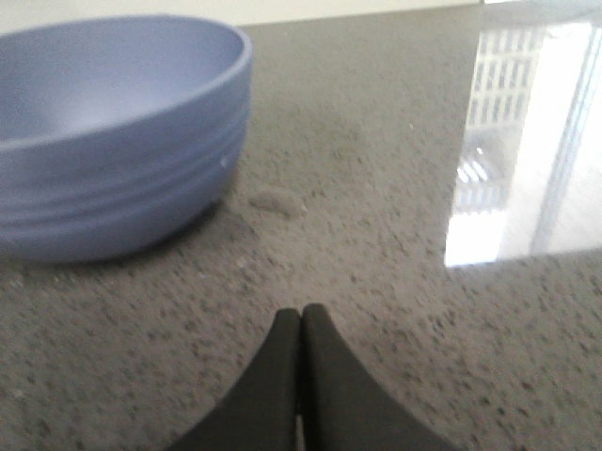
- claw alignment to the periwinkle-blue bowl at pixel (113, 132): left: 5.6 cm / up: 4.6 cm
- TCP to the periwinkle-blue bowl at pixel (113, 132) along tool axis: 3.8 cm
